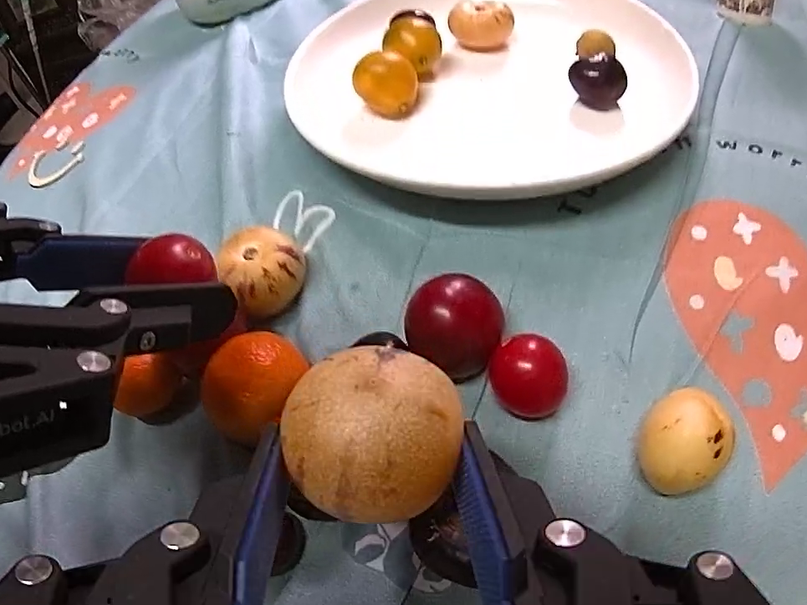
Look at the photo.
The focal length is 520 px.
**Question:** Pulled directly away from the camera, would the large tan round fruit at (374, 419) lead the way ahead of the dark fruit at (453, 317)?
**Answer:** No

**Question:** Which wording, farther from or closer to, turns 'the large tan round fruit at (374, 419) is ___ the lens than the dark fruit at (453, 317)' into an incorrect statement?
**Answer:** Farther from

